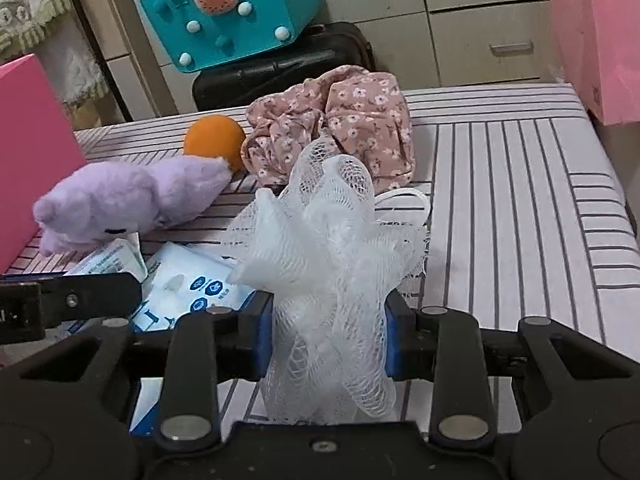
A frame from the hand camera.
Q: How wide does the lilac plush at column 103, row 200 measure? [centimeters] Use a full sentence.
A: Width-wise, the lilac plush at column 103, row 200 comes in at 3.5 centimetres.
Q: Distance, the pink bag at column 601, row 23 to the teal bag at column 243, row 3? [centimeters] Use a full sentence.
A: The teal bag at column 243, row 3 lies at a distance from the pink bag at column 601, row 23 of about 61.8 centimetres.
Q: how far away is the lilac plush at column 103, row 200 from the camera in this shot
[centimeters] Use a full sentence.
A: The lilac plush at column 103, row 200 appears at a camera distance of 20.1 centimetres.
